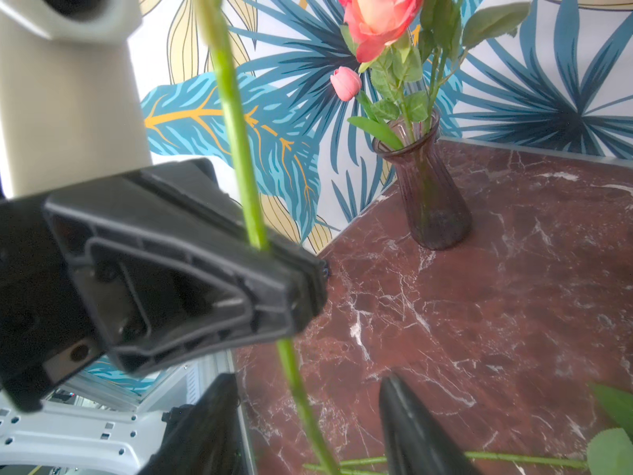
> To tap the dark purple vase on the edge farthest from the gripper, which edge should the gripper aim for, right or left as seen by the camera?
right
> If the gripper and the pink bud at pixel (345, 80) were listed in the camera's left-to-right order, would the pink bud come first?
no
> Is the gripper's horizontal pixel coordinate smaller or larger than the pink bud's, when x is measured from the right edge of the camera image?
larger
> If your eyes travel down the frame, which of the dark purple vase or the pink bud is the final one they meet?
the dark purple vase
